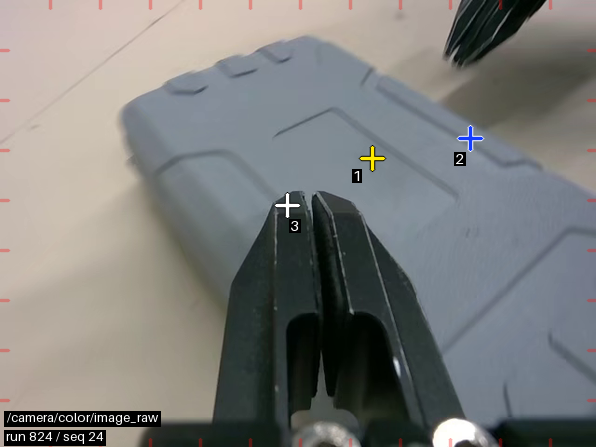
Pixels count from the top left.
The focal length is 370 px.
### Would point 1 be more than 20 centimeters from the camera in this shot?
nope

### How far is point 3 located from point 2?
The estimated distance from point 2 to point 3 is 8.9 centimeters.

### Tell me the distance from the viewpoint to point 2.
The z-distance from the camera to point 2 is 13.4 centimeters.

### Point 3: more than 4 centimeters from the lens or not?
yep

